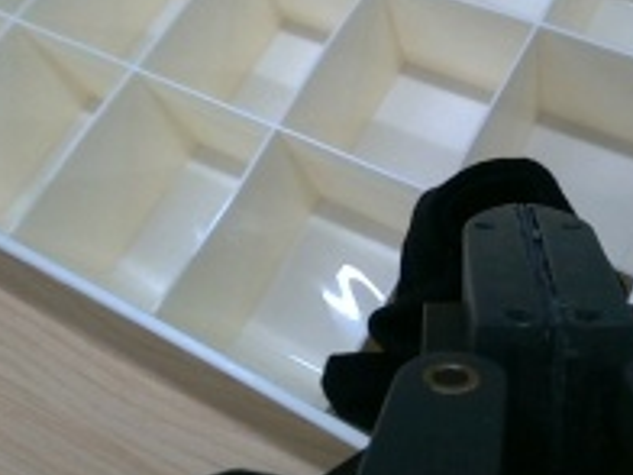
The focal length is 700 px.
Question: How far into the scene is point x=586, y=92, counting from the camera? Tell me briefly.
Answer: In camera coordinates, point x=586, y=92 has a depth of 21.4 cm.

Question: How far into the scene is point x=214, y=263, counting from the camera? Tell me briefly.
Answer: In camera coordinates, point x=214, y=263 has a depth of 21.8 cm.

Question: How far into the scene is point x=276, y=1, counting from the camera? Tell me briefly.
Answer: In camera coordinates, point x=276, y=1 has a depth of 28.1 cm.

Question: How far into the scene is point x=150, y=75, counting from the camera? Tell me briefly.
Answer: In camera coordinates, point x=150, y=75 has a depth of 23.8 cm.

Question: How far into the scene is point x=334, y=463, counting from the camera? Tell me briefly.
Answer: In camera coordinates, point x=334, y=463 has a depth of 22.1 cm.

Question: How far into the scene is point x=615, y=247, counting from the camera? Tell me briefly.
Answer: In camera coordinates, point x=615, y=247 has a depth of 21.5 cm.

